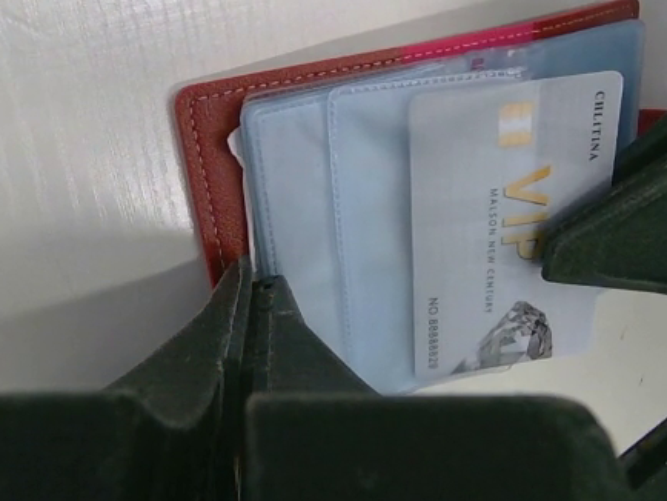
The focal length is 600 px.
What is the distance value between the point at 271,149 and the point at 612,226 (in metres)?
0.086

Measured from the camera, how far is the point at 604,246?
15.6cm

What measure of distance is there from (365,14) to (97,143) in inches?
3.00

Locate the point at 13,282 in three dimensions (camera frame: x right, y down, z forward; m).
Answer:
(-0.067, 0.007, 0.122)

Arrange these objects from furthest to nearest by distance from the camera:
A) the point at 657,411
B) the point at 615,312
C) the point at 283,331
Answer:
the point at 657,411 > the point at 615,312 > the point at 283,331

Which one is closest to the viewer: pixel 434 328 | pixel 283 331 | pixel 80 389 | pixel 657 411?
pixel 283 331

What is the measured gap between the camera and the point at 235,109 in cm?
13.6

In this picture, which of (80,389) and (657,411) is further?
(657,411)

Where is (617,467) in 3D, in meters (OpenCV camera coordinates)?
(0.015, 0.012, 0.034)

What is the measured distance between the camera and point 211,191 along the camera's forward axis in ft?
0.457

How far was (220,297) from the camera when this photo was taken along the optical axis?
123mm

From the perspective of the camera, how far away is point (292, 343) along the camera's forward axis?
0.098 metres

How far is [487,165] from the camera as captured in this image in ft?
0.494

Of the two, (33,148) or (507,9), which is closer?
(33,148)

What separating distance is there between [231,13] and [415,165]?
0.185ft

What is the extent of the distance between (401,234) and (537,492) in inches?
4.91

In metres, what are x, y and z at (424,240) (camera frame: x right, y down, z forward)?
(0.023, -0.003, 0.157)

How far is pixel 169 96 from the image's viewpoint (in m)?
0.130

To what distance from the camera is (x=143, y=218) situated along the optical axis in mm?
134

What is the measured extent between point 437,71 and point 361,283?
0.056 m

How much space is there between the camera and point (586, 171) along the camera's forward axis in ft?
0.517

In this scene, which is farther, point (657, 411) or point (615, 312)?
point (657, 411)

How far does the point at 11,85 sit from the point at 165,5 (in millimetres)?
36
